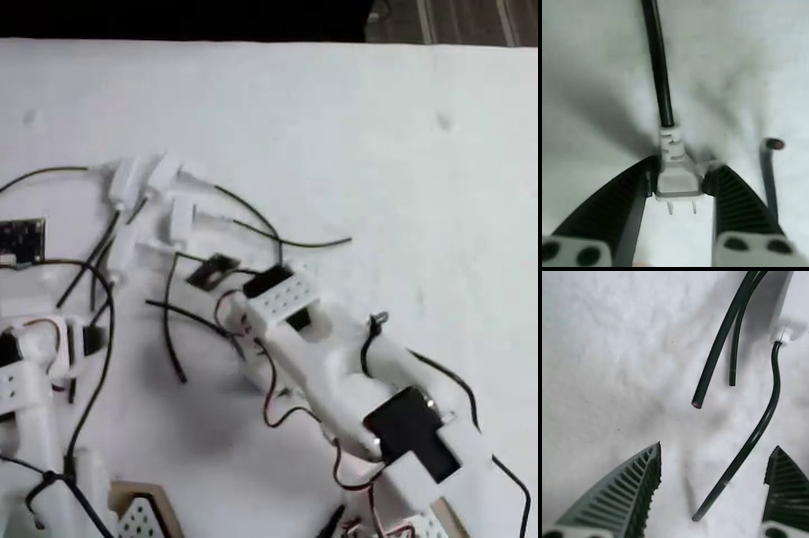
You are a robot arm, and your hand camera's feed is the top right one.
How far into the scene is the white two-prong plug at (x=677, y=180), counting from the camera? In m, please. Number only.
0.114

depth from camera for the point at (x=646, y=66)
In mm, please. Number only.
85

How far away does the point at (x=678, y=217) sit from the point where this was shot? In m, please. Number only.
0.142

